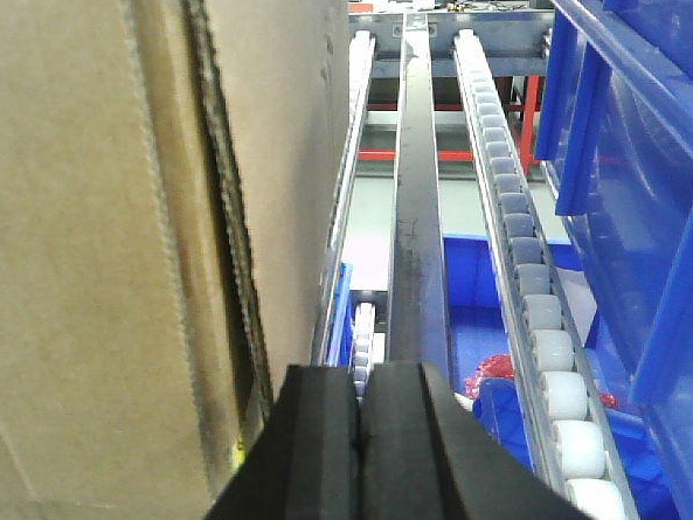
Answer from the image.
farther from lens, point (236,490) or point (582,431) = Point (582,431).
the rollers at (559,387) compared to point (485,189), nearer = The rollers at (559,387).
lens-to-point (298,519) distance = 2.7 inches.
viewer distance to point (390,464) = 3.2 inches.
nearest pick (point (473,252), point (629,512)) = Point (629,512).
